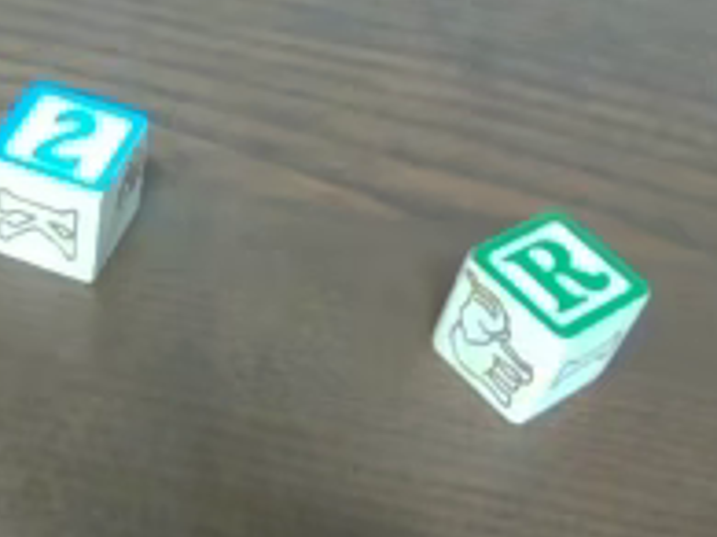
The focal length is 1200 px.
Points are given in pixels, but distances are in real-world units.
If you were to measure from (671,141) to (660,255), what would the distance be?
0.048m

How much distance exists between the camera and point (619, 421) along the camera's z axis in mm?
285

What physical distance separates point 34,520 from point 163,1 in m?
0.182

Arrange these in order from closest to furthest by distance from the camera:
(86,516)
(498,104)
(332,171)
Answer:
(86,516), (332,171), (498,104)

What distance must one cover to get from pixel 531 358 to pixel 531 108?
0.117 m

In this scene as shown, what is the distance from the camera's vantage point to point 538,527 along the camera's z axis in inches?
10.22

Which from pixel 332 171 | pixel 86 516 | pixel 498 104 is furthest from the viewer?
pixel 498 104

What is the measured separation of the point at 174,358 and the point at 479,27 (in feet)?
0.546

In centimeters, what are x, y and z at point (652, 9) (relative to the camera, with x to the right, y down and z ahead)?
(8.9, -8.1, 40.8)

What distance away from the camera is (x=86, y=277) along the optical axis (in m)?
0.275

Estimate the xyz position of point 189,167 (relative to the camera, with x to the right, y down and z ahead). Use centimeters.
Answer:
(-4.5, -2.6, 31.2)

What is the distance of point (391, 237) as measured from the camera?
0.310 meters

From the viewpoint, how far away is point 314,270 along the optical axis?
0.296 meters

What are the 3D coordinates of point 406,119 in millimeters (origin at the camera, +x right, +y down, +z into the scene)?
(11, -41, 344)

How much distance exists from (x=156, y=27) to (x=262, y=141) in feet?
0.179

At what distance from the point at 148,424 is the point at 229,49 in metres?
0.136

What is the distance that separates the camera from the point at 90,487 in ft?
0.786

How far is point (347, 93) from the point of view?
1.138ft

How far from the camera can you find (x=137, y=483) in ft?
0.798

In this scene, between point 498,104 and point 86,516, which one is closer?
point 86,516

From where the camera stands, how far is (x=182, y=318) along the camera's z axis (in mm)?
276

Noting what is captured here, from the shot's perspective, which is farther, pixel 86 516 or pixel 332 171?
pixel 332 171
